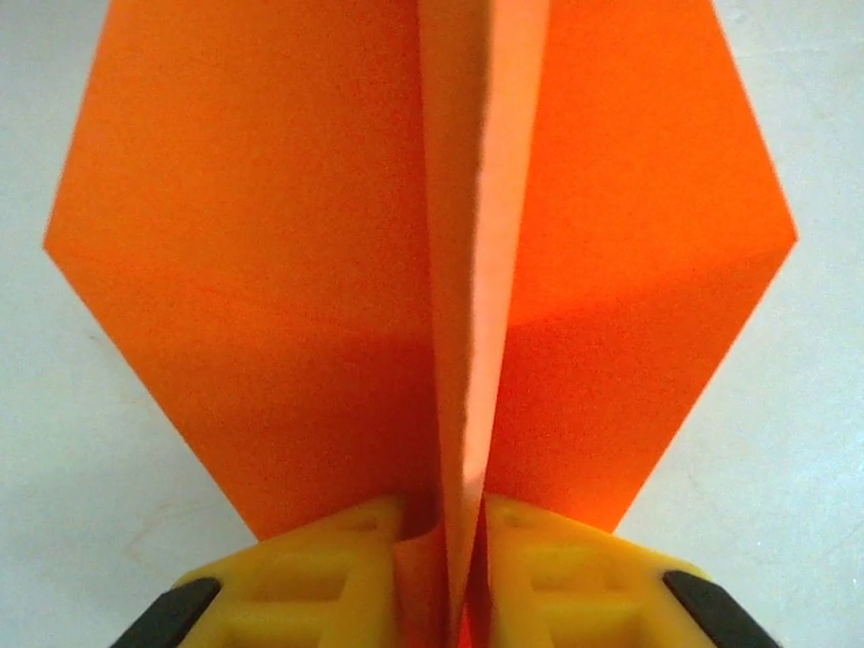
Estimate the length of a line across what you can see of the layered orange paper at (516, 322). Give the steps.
True span ≈ 8.9 cm
Edge pixels: (100, 322), (743, 322)
Apparent span = 743 − 100 = 643 px
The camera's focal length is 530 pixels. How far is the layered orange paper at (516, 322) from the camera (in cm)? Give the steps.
Distance from the camera = focal length × true span ÷ apparent span = 530 × 8.9 ÷ 643 = 7.3 cm
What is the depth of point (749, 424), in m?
0.10
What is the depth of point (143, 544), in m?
0.10
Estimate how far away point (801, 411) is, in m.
0.10
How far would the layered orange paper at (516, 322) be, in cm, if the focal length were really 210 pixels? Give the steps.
Distance from the camera = focal length × true span ÷ apparent span = 210 × 8.9 ÷ 643 = 2.9 cm
